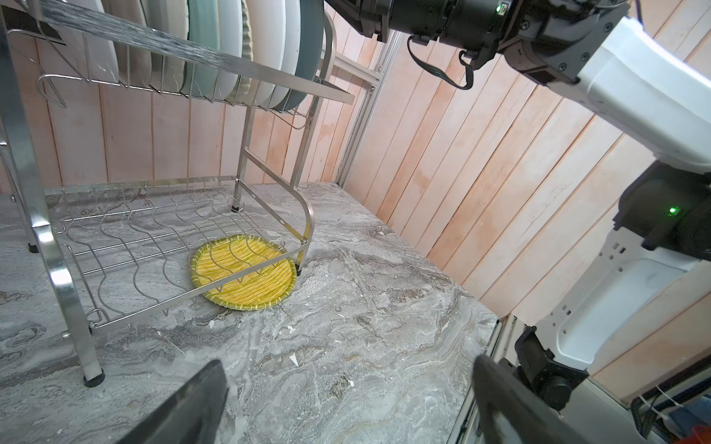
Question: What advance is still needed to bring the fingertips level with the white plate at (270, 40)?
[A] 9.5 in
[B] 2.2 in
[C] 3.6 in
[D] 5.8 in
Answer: A

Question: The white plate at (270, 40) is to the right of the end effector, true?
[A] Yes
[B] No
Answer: B

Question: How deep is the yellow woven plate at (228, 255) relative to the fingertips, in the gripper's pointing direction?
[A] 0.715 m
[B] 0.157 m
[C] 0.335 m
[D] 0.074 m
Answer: C

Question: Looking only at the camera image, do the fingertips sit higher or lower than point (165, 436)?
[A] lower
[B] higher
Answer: B

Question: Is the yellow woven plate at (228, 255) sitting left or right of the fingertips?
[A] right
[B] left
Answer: B

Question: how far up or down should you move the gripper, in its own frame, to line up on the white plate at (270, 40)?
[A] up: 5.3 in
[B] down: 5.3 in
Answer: A

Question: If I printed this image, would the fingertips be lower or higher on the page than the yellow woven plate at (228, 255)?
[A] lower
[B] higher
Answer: A

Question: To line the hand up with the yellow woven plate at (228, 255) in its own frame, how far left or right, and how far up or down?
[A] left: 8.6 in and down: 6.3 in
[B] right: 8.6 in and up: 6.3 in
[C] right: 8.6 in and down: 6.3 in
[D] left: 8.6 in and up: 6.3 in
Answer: A

